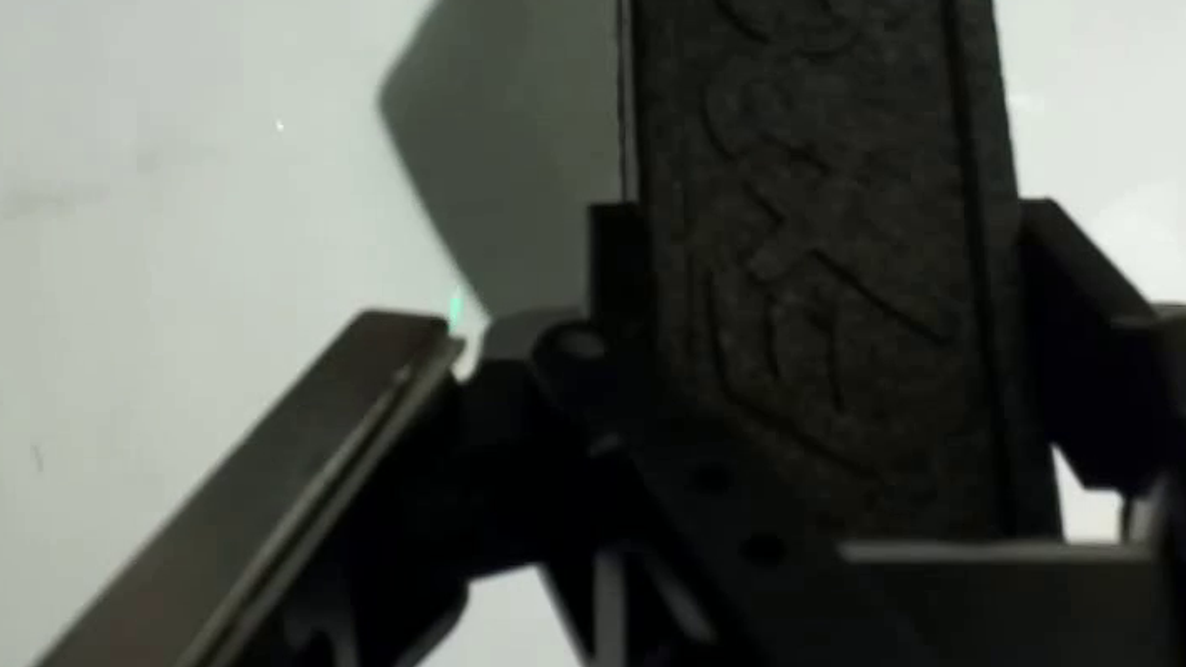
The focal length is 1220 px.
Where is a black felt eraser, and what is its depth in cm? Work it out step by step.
Pixel: (828, 135)
Edge pixels: (631, 183), (1007, 138)
Span in pixels = √((1007 - 631)² + (183 - 138)²) = 379 px
Physical span ≈ 4.7 cm
Depth = focal length · physical span / span in pixels = 1220 · 4.7 / 379 = 15.1 cm
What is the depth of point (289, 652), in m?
0.087
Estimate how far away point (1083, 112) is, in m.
0.338
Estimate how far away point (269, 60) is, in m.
0.313
